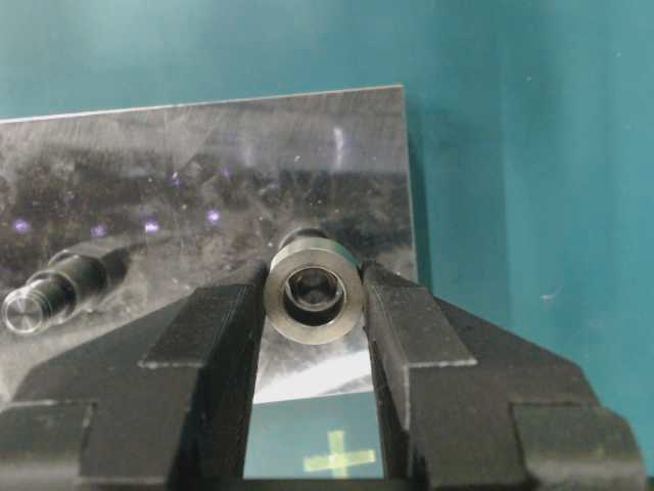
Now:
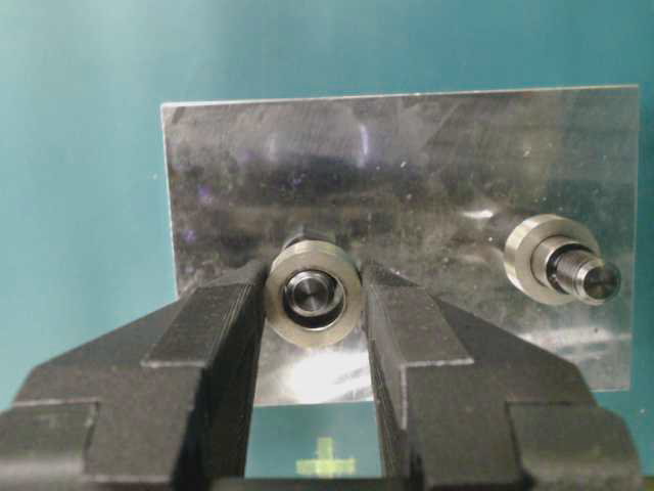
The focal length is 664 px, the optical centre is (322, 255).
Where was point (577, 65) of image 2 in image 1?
[361, 67]
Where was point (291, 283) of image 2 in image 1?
moved
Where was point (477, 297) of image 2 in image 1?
hidden
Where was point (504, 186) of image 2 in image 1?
[278, 191]
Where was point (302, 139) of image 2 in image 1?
[71, 155]
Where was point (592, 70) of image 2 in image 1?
[375, 70]
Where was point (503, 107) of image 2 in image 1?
[269, 113]
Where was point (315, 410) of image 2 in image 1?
hidden
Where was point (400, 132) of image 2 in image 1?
[168, 143]
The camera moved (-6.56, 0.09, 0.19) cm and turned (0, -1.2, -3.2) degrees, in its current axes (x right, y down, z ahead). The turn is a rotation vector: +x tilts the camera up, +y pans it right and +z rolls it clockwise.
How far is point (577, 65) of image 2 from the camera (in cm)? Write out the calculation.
Match in image 1: (361, 67)
Lens distortion: small
With the camera's turn undone = (361, 67) rotated by (0, 1.2, 3.2) degrees = (385, 70)
Shift in x = 385 - 577 = -192 px
Pixels from centre = 385 - 322 = 63 px
Depth = (focal length · move right - pixels from centre · move ahead) / shift = (664 · (-6.56) - 63 · 0.19) / (-192) = (-4355.84 - 11.97) / (-192) = -4367.81 / (-192) = 22.7 cm
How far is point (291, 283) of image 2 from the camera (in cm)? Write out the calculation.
Match in image 1: it moved, so can't triangulate
Depth by eye ≈ 15.4 cm
